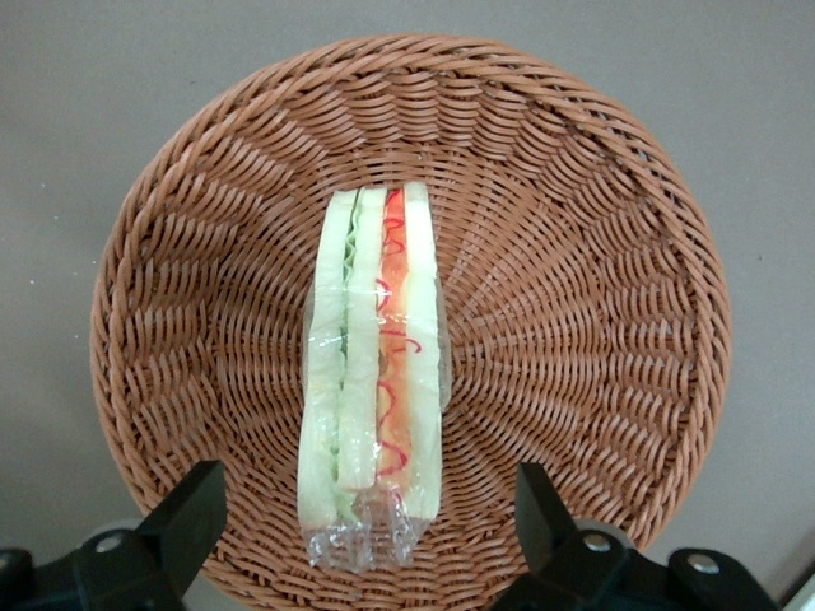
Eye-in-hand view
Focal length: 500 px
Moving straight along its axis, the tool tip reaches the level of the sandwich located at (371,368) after 2.0 centimetres.
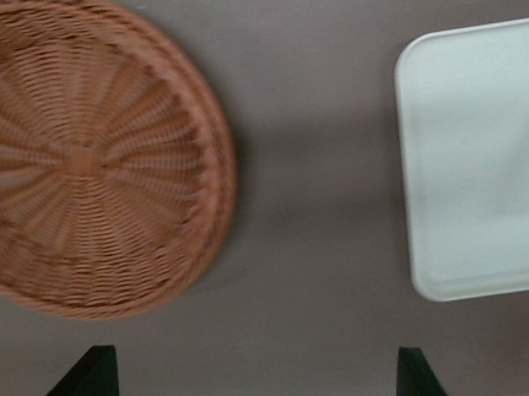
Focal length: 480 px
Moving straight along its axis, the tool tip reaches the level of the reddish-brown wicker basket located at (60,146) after 29.6 centimetres.
